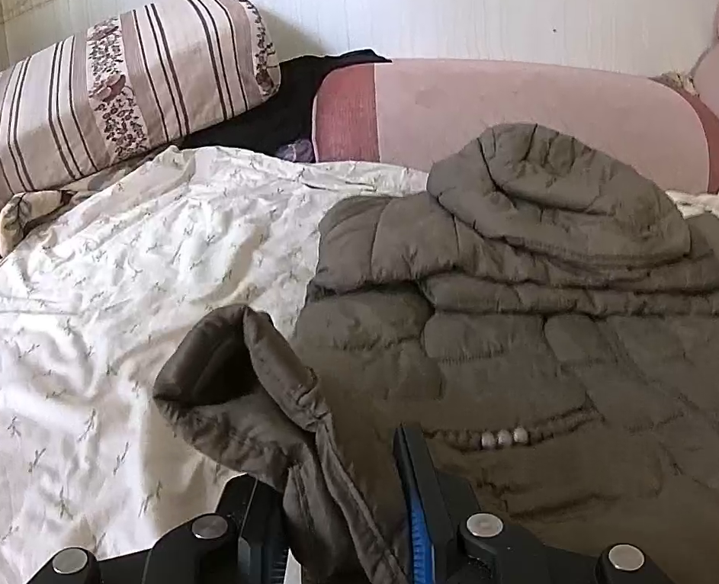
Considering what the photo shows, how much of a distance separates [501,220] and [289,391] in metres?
0.344

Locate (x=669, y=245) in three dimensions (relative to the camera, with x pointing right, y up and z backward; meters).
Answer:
(0.298, 0.048, -0.381)

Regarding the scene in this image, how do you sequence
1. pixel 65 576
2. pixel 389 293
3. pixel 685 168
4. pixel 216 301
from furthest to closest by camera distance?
pixel 685 168
pixel 216 301
pixel 389 293
pixel 65 576

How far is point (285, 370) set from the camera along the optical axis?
10.0cm

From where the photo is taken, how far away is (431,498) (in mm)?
84

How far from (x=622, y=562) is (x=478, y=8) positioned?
1038 millimetres

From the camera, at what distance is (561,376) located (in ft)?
0.974

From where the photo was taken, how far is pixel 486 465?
24.2 centimetres

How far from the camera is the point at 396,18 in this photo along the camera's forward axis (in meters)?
0.867

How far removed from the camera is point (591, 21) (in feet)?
2.730

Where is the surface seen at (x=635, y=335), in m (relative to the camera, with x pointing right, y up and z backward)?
(0.230, -0.034, -0.342)

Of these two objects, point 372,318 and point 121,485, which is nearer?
point 121,485

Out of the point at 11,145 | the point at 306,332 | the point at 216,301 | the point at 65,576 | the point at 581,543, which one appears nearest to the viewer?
the point at 65,576

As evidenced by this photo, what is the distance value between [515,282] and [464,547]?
0.333 meters

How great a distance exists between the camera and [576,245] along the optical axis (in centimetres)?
38.1

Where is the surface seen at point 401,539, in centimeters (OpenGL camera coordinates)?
(0.9, -4.9, -8.4)

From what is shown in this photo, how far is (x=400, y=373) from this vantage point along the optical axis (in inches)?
12.06

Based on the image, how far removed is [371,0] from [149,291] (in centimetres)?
76.4

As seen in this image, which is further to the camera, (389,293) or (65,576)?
(389,293)

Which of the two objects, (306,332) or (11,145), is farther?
(11,145)

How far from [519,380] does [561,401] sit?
3.3 cm

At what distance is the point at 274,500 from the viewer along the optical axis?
3.46 inches

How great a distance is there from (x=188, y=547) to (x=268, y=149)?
780mm
